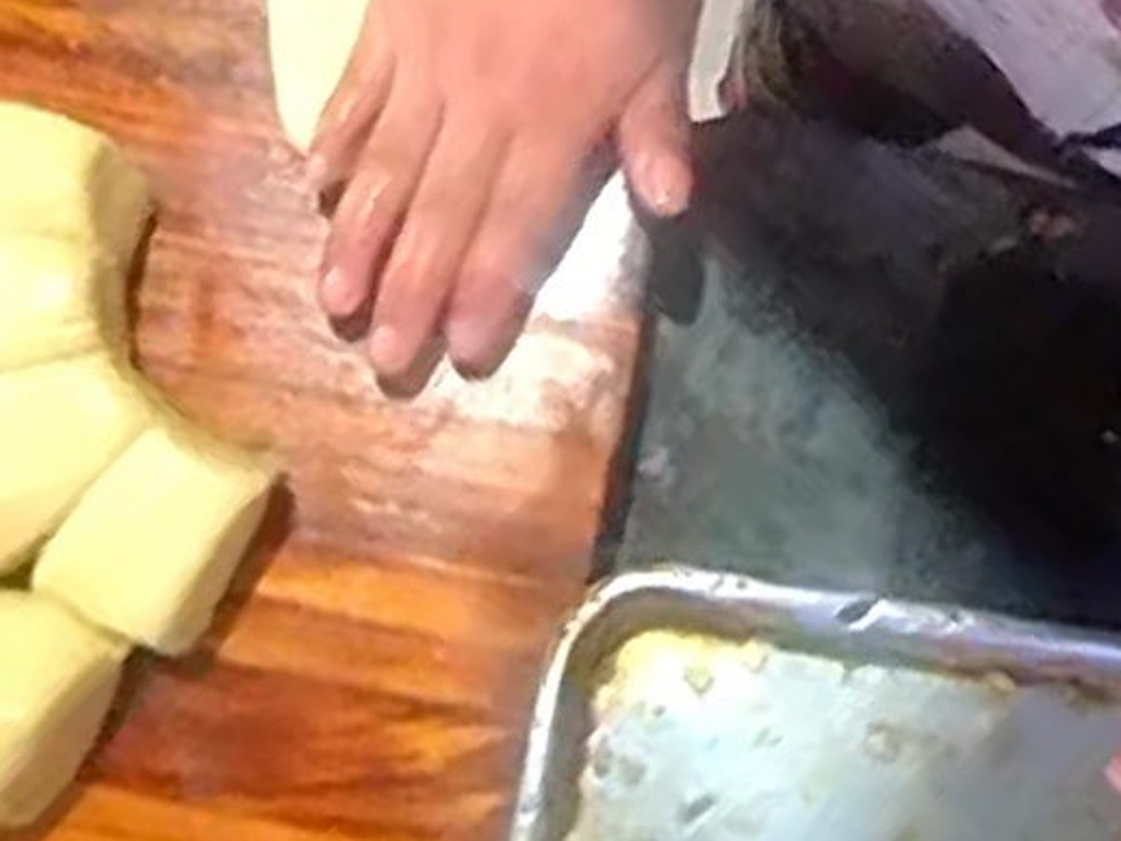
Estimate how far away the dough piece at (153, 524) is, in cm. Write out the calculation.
Edges: (200, 431), (100, 629)
Physical span: about 6.5 cm
Span in the image = sqrt((200 - 100)^2 + (629 - 431)^2) = 222 px
Focal length: about 1680 px
Distance = focal length * physical span / span in the image = 1680 * 6.5 / 222 = 49.2 cm
